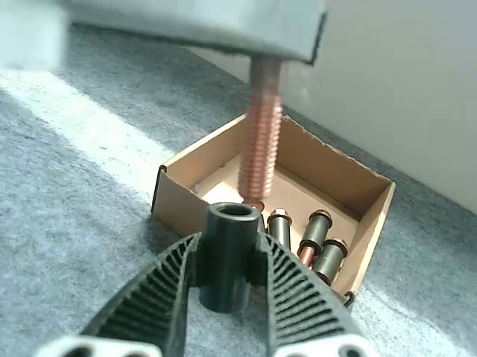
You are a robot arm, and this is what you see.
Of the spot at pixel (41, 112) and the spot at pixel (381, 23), the spot at pixel (41, 112) is lower.
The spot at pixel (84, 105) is 0 cm above the floor.
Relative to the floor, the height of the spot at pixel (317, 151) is 4 cm.
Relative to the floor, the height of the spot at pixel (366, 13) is 15 cm.
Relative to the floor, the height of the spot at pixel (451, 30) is 17 cm.
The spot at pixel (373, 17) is 15 cm above the floor.
